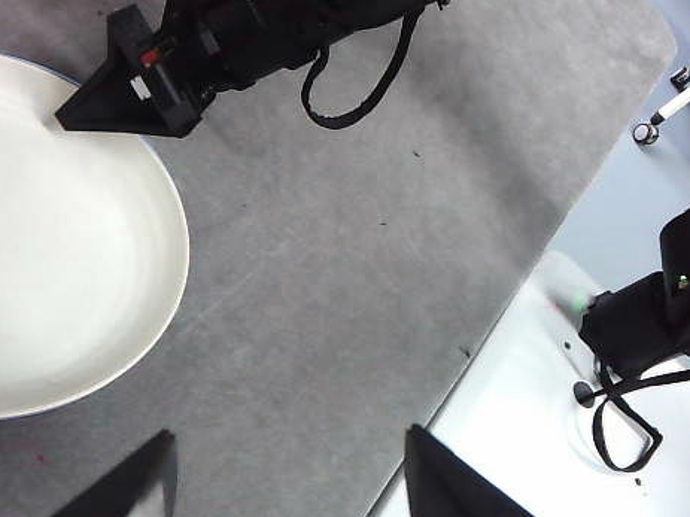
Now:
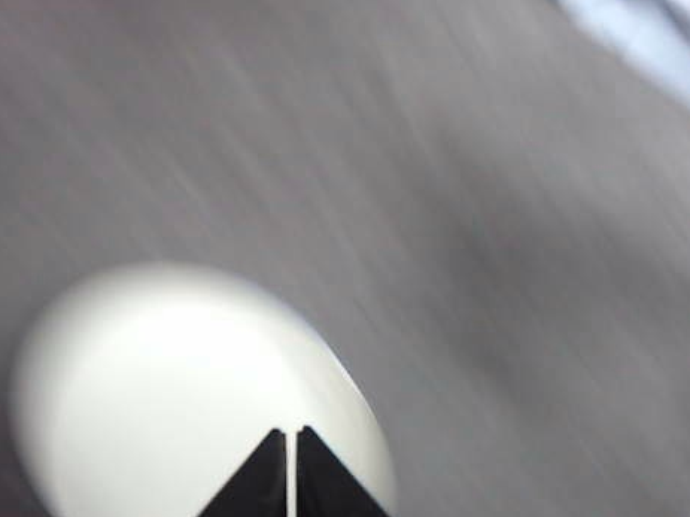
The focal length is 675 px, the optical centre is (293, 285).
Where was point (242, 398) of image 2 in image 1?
[53, 210]
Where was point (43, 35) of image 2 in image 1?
out of view
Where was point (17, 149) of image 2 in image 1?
out of view
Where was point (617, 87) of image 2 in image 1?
out of view
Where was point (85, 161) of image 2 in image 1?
out of view
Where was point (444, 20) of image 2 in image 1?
out of view
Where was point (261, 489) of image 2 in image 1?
on the gripper
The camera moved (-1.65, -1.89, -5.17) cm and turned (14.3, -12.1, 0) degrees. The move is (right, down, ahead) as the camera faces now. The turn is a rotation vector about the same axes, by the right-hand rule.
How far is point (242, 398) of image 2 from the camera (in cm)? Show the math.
Match in image 1: (53, 210)
Lens distortion: small
Corrected for the turn = (53, 210) rotated by (-14.3, 12.1, 0) degrees = (205, 380)
Disparity in x = 205 - 242 = -37 px
Pixels from centre = 205 - 293 = -88 px
Depth = (focal length * move right - pixels from centre * move ahead) / disparity = (675 * (-1.65) - (-88) * (-5.17)) / (-37) = (-1113.75 - 454.96) / (-37) = -1568.71 / (-37) = 42.4 cm
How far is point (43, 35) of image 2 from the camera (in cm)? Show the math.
Match in image 1: out of view, so can't triangulate
Estimated depth: about 59.8 cm
